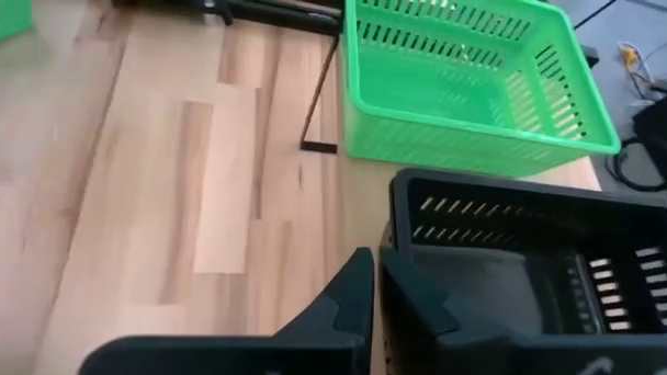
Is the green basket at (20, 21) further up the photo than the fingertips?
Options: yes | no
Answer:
yes
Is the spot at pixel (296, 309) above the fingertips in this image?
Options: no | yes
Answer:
no
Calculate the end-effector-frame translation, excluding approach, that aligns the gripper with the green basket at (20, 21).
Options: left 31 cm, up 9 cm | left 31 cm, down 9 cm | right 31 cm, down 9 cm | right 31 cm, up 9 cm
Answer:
left 31 cm, up 9 cm
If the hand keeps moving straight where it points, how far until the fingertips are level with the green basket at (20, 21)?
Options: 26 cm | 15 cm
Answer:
26 cm
